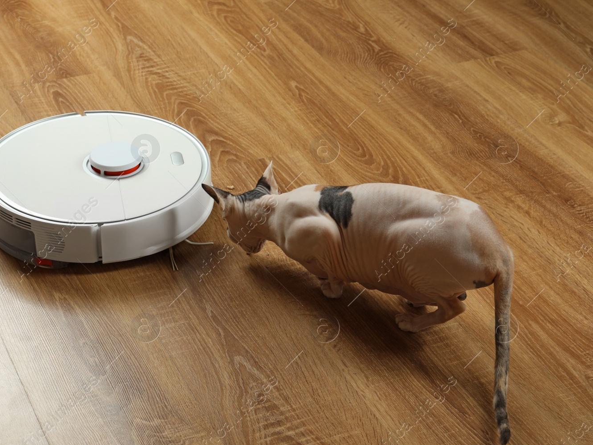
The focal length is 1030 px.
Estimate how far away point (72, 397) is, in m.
1.400
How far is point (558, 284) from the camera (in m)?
1.581
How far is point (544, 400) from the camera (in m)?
1.417
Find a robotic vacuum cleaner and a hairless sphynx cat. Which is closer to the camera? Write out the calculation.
Robotic vacuum cleaner: pixel (93, 188), depth ≈ 157.1 cm
Hairless sphynx cat: pixel (385, 248), depth ≈ 140.4 cm
Comparison: 140.4 < 157.1
Closer: hairless sphynx cat
